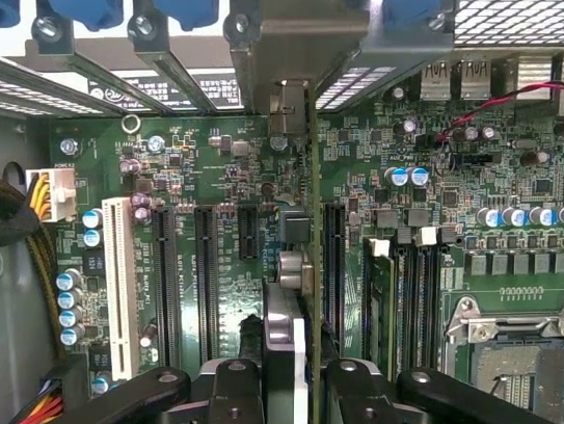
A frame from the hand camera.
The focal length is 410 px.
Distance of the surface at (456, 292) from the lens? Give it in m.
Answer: 0.21 m from the camera.
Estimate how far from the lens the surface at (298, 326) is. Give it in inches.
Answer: The camera is 5 in from the surface at (298, 326).
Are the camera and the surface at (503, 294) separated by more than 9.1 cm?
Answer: yes
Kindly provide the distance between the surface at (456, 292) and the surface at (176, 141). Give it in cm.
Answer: Roughly 16 cm in a straight line.
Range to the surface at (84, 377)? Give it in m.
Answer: Estimated at 0.20 m.
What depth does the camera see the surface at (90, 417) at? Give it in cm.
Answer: It's 8 cm away.
